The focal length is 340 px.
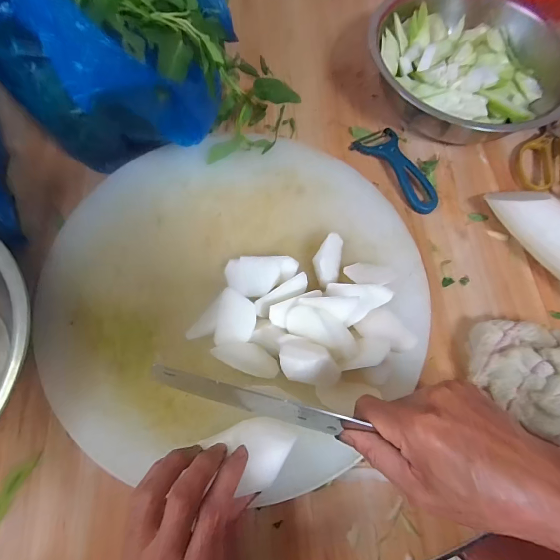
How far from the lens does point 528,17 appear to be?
497 mm

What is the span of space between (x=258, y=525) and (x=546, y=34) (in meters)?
0.708

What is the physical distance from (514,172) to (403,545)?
485 mm

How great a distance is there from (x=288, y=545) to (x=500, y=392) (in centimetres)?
25.9

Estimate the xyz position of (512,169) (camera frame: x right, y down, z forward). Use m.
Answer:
(0.327, -0.155, 0.487)

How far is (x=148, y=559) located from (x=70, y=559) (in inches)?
6.05

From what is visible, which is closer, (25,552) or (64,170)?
(25,552)

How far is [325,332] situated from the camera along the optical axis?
0.325 meters

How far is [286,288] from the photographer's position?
1.142 ft

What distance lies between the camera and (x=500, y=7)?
50.2 centimetres

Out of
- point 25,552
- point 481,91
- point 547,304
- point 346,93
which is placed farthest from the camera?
point 346,93

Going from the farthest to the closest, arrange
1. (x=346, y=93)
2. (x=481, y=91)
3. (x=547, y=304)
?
(x=346, y=93)
(x=481, y=91)
(x=547, y=304)

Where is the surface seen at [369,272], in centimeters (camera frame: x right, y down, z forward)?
(10.0, -0.7, 38.1)

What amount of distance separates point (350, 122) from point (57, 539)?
1.964 feet

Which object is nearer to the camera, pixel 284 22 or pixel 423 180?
pixel 423 180

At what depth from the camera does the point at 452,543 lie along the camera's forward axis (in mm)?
311

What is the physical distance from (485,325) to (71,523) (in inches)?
18.39

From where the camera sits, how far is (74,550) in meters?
0.302

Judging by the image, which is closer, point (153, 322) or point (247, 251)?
point (153, 322)

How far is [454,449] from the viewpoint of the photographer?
0.203m

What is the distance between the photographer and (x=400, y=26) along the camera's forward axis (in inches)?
19.60

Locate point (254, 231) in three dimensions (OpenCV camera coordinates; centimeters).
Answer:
(-3.1, -5.7, 40.4)

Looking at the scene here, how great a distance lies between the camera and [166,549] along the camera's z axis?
0.692 ft
